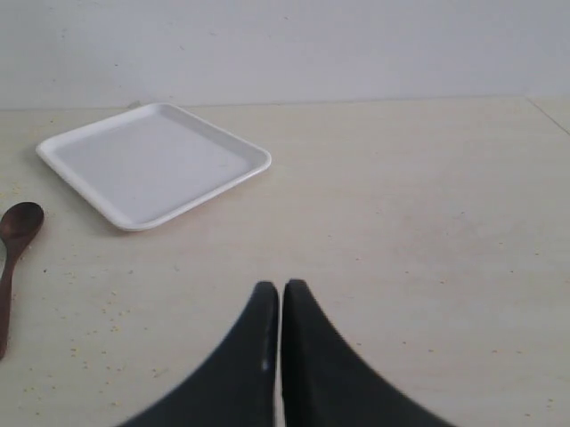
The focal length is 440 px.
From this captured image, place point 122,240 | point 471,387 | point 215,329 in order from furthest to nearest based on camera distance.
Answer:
point 122,240 > point 215,329 > point 471,387

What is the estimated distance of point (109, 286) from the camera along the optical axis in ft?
1.21

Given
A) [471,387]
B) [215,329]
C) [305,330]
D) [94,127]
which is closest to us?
[305,330]

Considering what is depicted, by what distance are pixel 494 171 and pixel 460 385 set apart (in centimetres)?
29.1

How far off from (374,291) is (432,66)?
42.1 centimetres

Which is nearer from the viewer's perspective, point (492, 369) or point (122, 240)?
point (492, 369)

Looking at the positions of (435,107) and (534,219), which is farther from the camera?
(435,107)

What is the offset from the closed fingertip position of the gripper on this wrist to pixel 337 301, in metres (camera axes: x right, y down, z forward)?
(0.045, 0.053, 0.230)

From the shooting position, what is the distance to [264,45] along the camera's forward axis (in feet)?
2.05

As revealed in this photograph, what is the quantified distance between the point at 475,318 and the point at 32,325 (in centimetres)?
33.6

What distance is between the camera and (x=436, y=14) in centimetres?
60.5

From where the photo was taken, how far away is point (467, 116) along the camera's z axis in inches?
24.59

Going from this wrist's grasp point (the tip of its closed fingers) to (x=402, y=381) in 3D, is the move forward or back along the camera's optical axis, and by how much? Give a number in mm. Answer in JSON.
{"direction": "forward", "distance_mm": 173}

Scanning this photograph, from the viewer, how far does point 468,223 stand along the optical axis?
427 millimetres

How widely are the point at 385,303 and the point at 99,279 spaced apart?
0.24 meters

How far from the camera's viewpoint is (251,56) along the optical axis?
25.02 inches

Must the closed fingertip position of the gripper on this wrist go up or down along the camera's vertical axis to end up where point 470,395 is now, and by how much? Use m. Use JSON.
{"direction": "down", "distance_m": 0.097}

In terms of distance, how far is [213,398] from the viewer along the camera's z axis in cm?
6.6

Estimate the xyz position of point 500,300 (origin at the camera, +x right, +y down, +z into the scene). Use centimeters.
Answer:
(17.1, 8.3, 34.8)

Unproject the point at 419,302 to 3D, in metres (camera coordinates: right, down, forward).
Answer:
(0.108, 0.085, 0.348)

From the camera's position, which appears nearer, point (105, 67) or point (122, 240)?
point (122, 240)

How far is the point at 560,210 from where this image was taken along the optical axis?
0.44 metres

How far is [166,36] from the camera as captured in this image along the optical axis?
618mm

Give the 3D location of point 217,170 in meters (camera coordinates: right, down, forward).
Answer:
(-0.076, -0.029, 0.516)

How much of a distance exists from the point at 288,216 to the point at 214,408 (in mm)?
380

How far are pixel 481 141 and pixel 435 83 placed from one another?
147mm

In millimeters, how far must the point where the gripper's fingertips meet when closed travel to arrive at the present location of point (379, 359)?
215
